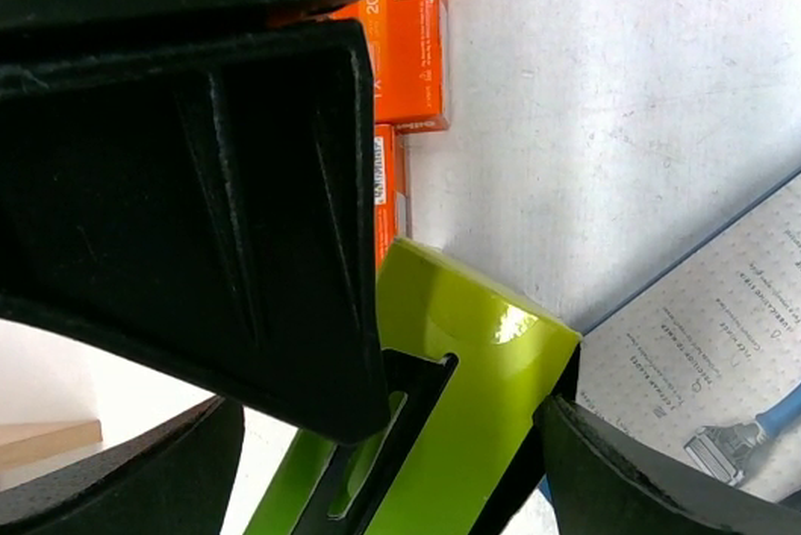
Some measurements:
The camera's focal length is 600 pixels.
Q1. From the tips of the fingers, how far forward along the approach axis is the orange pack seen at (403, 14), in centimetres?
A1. roughly 23.9 centimetres

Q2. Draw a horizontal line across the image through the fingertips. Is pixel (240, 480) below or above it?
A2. below

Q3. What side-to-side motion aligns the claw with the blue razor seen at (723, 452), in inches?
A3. right by 5.7 inches

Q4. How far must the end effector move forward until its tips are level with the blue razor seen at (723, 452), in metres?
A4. roughly 0.050 metres

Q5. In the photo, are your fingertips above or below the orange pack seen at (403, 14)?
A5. below

